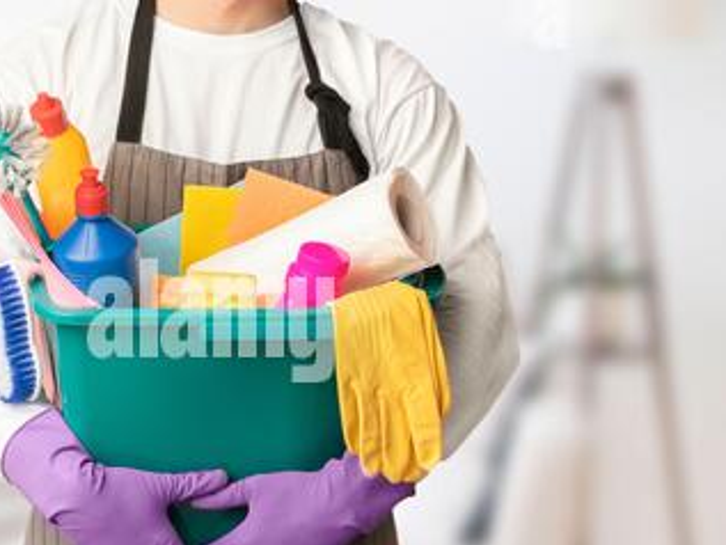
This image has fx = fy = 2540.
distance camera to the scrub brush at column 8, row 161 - 222 centimeters
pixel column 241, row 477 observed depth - 229 centimeters
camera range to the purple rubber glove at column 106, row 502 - 224 centimeters
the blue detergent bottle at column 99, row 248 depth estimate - 218 centimeters
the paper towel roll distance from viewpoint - 222 centimeters
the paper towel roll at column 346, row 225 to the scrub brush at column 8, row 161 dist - 30 centimeters
